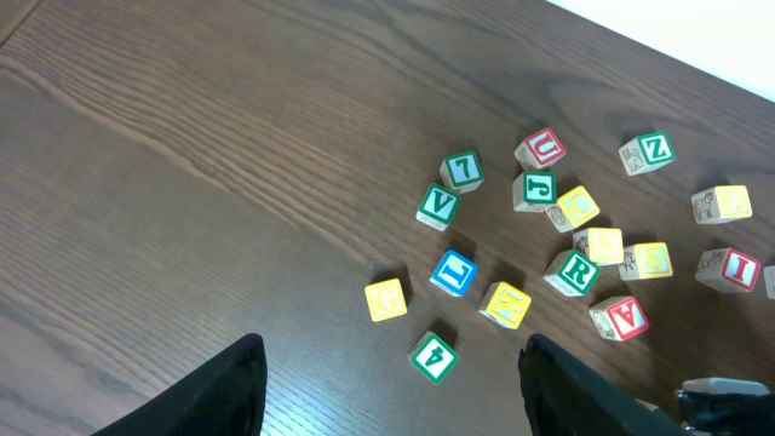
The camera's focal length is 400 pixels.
On which side of the red-faced cube at column 539, row 151, right or left as the camera sees it, should a brace go so it doesn't tip when the gripper pulls it sideways? left
Which direction, right or left, do you sweep the red-faced cube at column 539, row 151 to get it farther from the gripper, as the camera sees it? right
